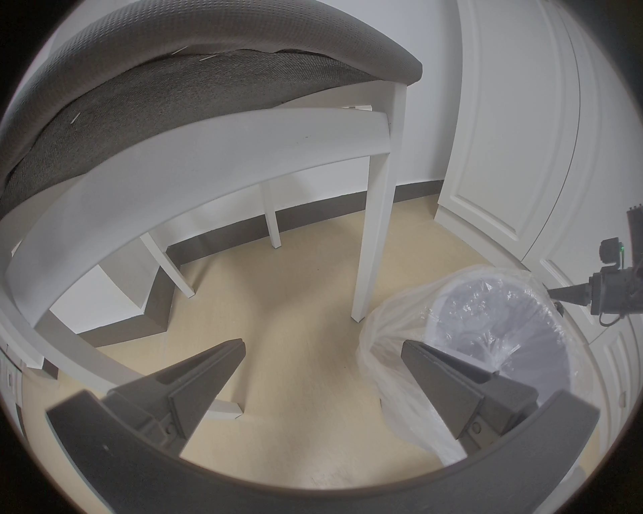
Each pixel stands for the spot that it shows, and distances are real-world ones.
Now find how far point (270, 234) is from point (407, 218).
22.6 inches.
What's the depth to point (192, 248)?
21.3 inches.
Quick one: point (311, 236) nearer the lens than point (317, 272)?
Nope.
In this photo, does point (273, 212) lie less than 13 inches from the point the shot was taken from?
Nope.
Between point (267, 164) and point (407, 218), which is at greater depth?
Point (407, 218).
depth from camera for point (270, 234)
22.0 inches.
